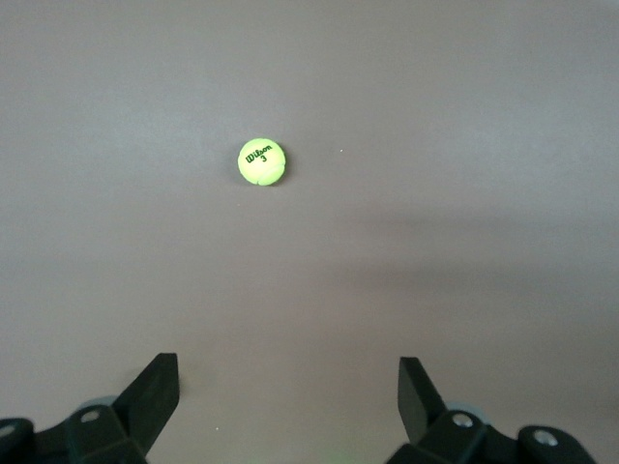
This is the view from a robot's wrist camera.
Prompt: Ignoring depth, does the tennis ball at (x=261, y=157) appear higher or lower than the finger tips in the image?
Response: higher

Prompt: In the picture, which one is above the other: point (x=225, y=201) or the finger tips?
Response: point (x=225, y=201)

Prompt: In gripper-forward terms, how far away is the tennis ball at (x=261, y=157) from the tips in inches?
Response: 14.8

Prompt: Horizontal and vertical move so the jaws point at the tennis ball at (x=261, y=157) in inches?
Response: left: 2.4; up: 5.5

